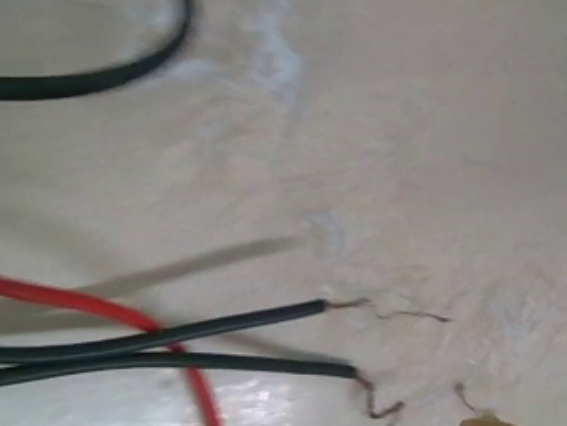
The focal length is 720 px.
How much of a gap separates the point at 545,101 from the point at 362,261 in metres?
0.077

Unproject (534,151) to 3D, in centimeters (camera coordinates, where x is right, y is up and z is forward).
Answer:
(7.4, 1.8, 20.6)

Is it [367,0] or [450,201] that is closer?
[367,0]

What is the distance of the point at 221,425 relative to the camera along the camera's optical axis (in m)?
0.167

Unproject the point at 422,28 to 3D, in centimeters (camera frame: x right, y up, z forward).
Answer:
(3.5, 4.7, 17.8)

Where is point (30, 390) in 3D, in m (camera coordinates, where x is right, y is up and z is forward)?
(-0.049, -0.035, 0.144)

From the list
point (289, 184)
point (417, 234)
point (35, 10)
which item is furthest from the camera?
point (417, 234)

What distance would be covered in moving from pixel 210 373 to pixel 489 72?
0.107 meters

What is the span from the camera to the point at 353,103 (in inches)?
6.72

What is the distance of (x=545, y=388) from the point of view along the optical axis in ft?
0.746

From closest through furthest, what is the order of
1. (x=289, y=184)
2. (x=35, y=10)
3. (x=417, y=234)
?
(x=35, y=10) < (x=289, y=184) < (x=417, y=234)

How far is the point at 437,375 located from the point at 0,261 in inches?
4.79

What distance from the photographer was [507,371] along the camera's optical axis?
0.216 meters

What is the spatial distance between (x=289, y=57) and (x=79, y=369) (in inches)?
3.11

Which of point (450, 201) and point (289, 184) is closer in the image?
point (289, 184)

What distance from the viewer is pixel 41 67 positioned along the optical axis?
0.134 meters

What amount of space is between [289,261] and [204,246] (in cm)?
2.2

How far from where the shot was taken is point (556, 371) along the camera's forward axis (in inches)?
9.02

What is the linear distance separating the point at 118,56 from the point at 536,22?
0.396ft

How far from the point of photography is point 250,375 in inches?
6.67

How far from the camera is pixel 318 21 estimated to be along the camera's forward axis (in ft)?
0.531

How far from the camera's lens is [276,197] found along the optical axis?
16.4 cm
